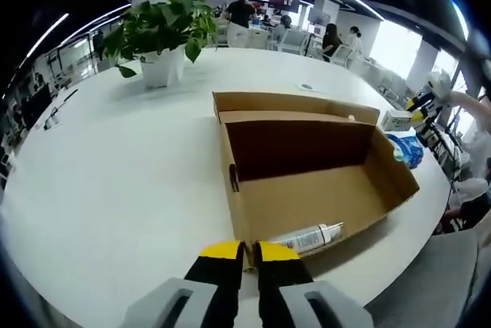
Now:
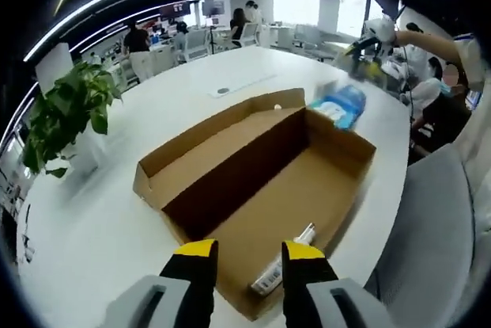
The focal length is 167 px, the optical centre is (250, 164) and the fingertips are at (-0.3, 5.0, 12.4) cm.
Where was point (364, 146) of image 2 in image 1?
[410, 181]
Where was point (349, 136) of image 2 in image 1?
[401, 167]
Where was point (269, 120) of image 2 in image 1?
[342, 119]
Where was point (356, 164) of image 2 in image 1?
[396, 197]
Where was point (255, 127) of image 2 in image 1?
[328, 118]
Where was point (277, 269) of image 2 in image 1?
[291, 242]
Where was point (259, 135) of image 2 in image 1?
[331, 122]
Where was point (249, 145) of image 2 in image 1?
[320, 123]
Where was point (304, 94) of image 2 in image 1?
[377, 116]
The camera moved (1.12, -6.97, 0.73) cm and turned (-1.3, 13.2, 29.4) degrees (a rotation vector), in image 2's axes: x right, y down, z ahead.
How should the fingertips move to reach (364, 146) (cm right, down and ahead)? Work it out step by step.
In image 1: (410, 181)
Lens distortion: too large to triangulate
Depth ~ 23.5 cm
Right of the camera ~ 19.3 cm
Down from the camera ~ -3.2 cm
From the fingertips = (right, down, depth) - fingertips = (19.3, -3.2, 23.5) - (-0.3, 5.0, 12.4) = (19.6, -8.2, 11.1) cm
Between the fingers? no
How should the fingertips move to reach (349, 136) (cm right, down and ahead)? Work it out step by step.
In image 1: (401, 167)
Lens distortion: too large to triangulate
Depth ~ 24.9 cm
Right of the camera ~ 17.0 cm
Down from the camera ~ -4.9 cm
From the fingertips = (right, down, depth) - fingertips = (17.0, -4.9, 24.9) - (-0.3, 5.0, 12.4) = (17.3, -9.9, 12.5) cm
Between the fingers? no
